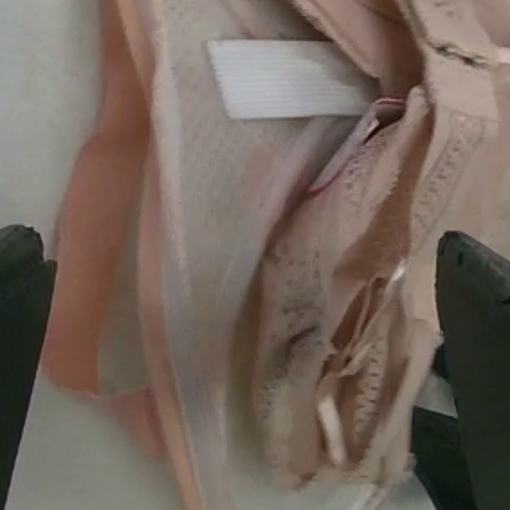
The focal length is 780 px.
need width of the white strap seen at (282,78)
0.8 inches.
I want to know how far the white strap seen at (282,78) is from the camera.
8.7 inches.
